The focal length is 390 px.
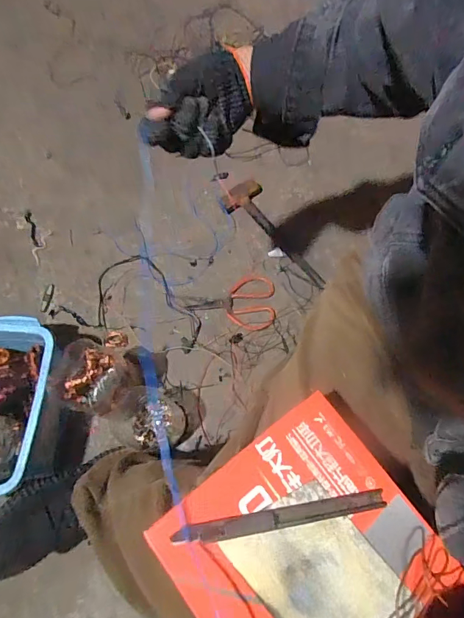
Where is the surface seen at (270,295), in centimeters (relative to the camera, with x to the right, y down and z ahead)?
(9.1, -2.9, 85.0)

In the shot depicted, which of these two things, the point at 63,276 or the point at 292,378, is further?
the point at 63,276

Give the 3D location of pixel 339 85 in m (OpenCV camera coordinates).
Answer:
(0.108, -0.217, 0.377)

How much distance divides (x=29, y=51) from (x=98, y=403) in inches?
40.38

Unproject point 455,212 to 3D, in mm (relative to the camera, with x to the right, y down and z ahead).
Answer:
(114, -48, 188)

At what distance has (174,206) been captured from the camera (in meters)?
0.92

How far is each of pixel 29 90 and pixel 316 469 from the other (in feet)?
4.03

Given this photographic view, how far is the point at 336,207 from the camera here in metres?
0.89

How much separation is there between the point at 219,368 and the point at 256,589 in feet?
1.89

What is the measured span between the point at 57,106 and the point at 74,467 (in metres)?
0.91

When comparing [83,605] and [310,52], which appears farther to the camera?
[83,605]

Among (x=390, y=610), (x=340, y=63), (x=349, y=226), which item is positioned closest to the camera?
(x=390, y=610)

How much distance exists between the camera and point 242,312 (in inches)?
33.05

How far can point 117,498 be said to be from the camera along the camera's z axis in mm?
488

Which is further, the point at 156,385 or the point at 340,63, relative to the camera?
the point at 156,385

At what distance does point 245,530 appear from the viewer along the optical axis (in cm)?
24.0

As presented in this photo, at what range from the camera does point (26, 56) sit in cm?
114.0

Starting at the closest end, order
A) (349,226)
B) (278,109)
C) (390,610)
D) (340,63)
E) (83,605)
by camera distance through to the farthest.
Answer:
(390,610), (340,63), (278,109), (83,605), (349,226)

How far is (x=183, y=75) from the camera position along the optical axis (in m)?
0.37

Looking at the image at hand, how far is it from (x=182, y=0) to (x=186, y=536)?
177.3 centimetres

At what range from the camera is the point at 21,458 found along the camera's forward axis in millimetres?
610

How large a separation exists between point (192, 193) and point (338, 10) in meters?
0.59

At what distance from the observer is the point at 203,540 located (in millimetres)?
235
